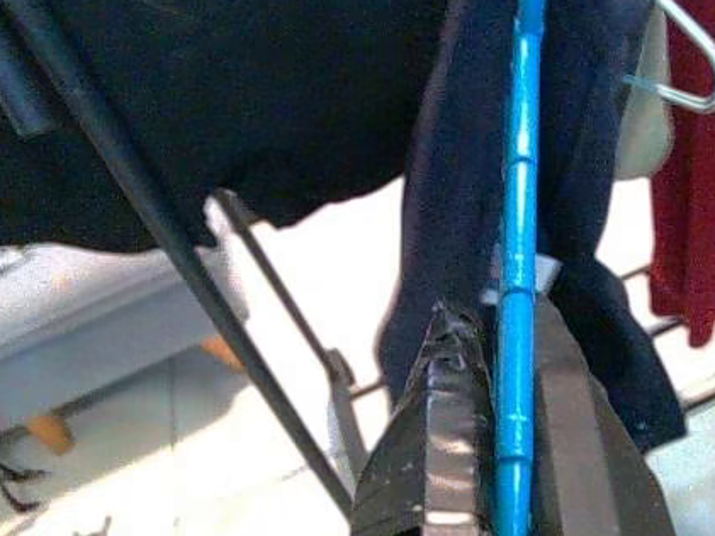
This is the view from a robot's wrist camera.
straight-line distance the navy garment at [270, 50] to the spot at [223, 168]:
78 millimetres
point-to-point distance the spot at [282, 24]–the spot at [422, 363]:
285 millimetres
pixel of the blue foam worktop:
No blue foam worktop visible
